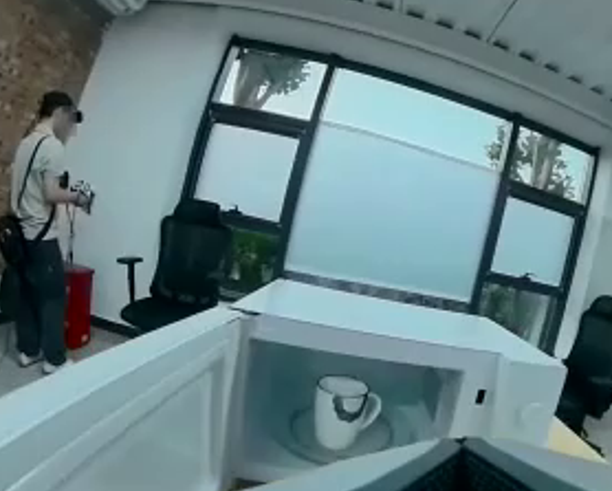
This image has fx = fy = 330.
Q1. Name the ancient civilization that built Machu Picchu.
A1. The Inca

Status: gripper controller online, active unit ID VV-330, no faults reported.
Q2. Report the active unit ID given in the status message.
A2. The active unit ID is VV-330.

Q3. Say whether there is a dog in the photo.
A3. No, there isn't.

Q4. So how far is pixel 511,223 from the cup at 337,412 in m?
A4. 2.7 m

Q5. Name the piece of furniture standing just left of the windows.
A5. A black office chair

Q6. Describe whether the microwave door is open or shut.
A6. The microwave door is open.

